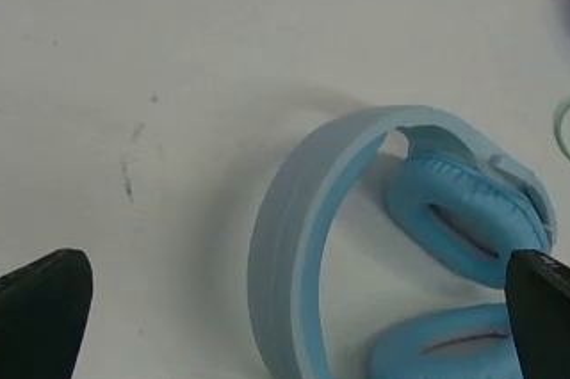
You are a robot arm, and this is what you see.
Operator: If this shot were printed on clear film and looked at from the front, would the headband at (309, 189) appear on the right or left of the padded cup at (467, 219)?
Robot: left
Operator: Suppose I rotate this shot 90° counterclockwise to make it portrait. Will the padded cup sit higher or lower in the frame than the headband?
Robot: higher
